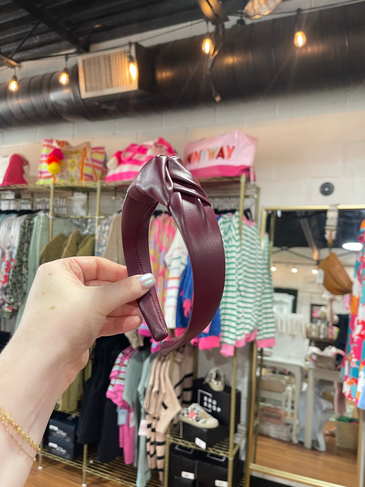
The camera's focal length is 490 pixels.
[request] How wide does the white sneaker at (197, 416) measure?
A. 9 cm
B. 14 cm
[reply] A.
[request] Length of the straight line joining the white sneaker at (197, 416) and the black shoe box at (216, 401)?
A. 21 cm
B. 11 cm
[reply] B.
